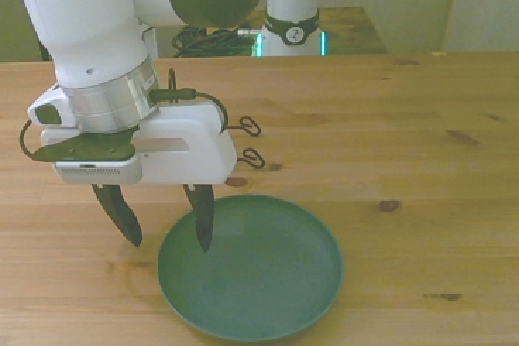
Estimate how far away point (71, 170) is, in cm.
57.6
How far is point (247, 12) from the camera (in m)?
0.48
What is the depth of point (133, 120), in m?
0.49
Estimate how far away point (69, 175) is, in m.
0.58
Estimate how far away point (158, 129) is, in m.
0.50
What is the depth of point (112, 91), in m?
0.47
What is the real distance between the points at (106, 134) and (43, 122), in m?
0.07
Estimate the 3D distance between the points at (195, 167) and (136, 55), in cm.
11.6
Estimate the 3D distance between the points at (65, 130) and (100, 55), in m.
0.11
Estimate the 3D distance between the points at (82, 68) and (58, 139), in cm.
12.1
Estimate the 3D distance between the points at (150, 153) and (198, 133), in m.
0.06
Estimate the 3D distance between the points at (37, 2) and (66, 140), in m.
0.17
